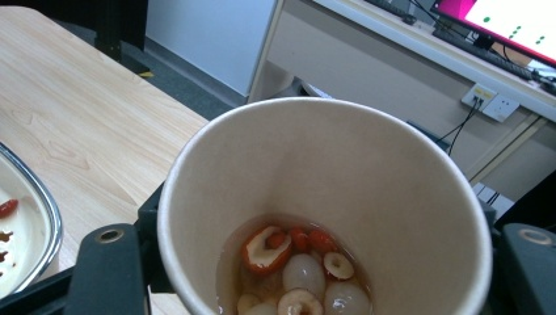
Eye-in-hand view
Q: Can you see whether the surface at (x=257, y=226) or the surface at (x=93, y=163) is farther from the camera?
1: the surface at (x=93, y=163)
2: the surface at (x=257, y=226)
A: 1
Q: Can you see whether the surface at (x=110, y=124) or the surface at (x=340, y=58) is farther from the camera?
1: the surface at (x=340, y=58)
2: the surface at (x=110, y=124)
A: 1
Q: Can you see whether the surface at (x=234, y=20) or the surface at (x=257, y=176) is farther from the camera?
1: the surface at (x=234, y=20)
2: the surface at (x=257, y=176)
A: 1
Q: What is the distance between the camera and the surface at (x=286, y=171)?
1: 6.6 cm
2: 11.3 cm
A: 2
